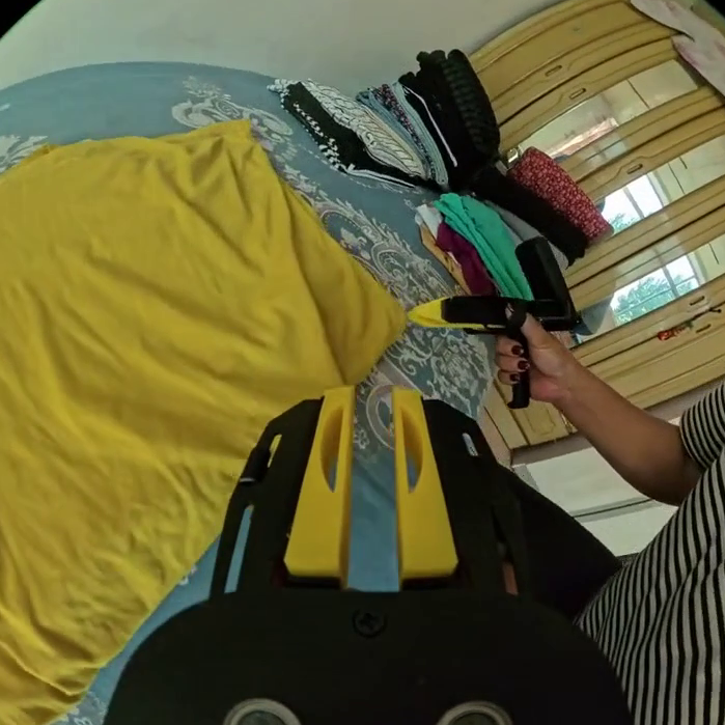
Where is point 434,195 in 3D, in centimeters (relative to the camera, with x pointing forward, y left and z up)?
(88.7, -23.3, 56.6)

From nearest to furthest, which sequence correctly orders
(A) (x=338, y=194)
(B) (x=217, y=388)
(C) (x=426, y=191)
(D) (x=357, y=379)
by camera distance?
(B) (x=217, y=388)
(D) (x=357, y=379)
(A) (x=338, y=194)
(C) (x=426, y=191)

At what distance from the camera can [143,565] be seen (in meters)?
0.134

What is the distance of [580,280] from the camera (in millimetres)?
1180

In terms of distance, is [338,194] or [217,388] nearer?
[217,388]

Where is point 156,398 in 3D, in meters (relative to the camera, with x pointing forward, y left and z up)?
(0.192, 0.160, -0.023)

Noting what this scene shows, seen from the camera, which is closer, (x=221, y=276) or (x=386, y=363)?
(x=221, y=276)

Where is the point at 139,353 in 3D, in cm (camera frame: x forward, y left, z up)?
(19.6, 17.9, 1.3)

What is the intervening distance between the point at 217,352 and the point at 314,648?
0.244 metres

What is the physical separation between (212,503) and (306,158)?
62.0 cm

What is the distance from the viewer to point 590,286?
1.168 meters

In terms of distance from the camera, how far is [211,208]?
11.70 inches

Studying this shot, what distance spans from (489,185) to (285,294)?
3.200 feet

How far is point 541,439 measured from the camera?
1.692m

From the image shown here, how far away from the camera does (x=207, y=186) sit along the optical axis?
31.0cm

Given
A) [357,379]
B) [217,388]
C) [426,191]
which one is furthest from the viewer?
[426,191]

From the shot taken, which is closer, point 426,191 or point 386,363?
point 386,363

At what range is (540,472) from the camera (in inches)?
64.61

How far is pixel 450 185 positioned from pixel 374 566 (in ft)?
3.663

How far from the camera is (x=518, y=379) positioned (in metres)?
0.311

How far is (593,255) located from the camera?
1.092 m

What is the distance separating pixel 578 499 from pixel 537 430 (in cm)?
62.2

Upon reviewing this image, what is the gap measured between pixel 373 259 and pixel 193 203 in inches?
11.52
